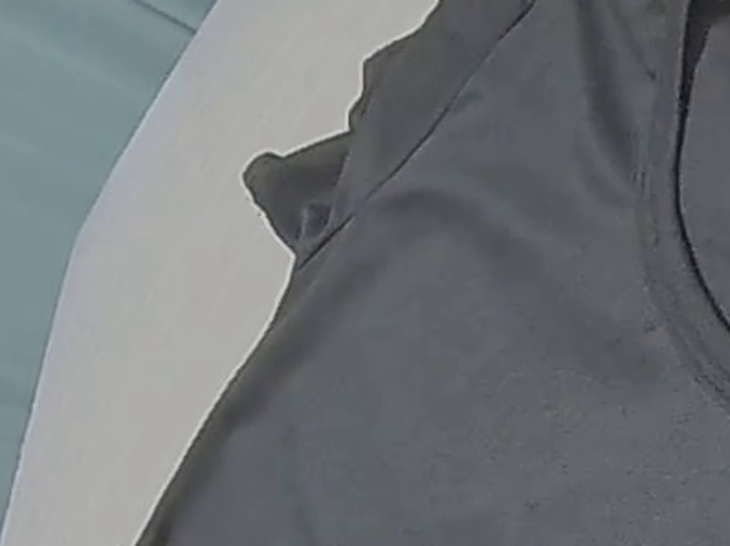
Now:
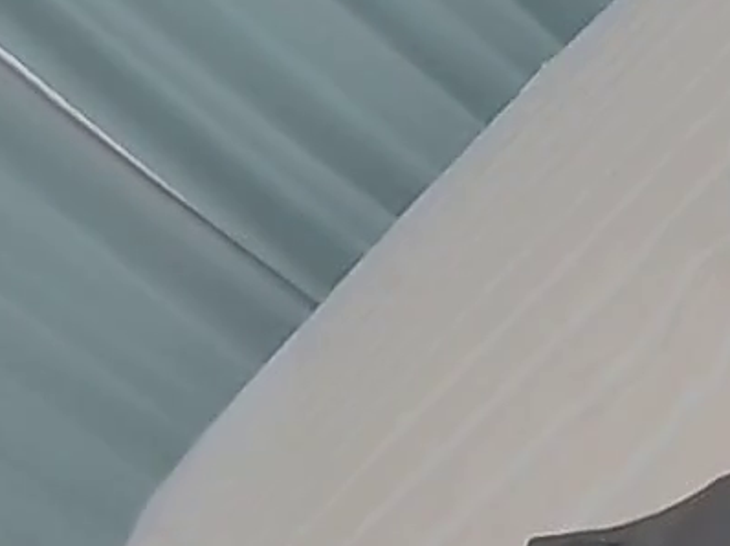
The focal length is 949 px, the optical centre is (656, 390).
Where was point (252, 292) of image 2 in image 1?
[138, 29]
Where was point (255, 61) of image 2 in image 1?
out of view
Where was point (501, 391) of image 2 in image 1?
out of view
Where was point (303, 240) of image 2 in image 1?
out of view
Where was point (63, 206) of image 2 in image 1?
out of view
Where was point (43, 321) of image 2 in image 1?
out of view
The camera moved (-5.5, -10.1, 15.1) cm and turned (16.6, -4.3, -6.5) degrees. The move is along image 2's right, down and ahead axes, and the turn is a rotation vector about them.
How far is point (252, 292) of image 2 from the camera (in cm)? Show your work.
Same point in image 1: (138, 29)
Lens distortion: too large to triangulate
Depth ≈ 152.8 cm
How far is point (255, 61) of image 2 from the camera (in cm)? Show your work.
Same point in image 1: out of view, so can't triangulate
Depth ≈ 134.2 cm
